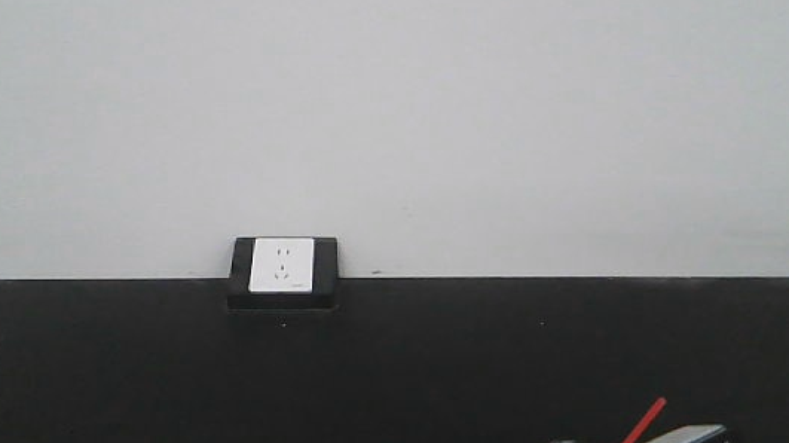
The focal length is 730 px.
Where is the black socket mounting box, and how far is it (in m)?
(326, 295), 1.017 m
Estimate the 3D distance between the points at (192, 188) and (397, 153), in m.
0.294
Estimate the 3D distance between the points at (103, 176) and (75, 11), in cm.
22.3
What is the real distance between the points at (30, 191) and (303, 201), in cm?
38.8
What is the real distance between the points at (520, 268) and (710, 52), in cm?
39.2
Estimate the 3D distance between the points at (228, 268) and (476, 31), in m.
0.489
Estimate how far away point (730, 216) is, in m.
1.075
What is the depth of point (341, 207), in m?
1.051
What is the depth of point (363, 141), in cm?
101.2
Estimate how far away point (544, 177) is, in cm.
103.3
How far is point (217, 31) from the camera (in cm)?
94.5
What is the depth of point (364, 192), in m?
1.046
